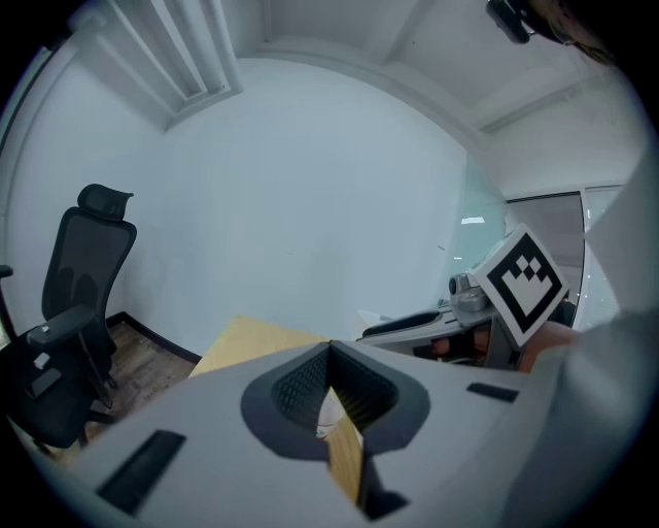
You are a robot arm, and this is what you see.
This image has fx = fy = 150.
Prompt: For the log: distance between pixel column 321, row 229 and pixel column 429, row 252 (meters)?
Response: 0.82 m

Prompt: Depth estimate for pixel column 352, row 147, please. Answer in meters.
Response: 0.87 m

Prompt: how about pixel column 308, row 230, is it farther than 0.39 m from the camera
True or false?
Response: true

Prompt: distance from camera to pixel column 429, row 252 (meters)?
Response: 1.05 m

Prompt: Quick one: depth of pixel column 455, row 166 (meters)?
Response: 1.02 m

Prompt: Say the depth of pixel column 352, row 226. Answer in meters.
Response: 0.93 m

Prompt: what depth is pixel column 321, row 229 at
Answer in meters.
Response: 0.90 m

